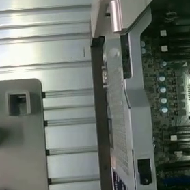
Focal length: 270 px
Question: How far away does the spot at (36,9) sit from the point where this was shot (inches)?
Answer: I'd say 15.0 in.

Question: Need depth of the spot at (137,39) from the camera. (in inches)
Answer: It's 9.0 in away.

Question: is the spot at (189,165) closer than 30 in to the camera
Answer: Yep

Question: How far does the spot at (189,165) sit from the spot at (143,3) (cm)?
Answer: The distance is about 23.3 cm.

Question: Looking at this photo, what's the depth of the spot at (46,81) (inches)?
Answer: It's 14.8 in away.

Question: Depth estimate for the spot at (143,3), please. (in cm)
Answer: It's 21.8 cm away.

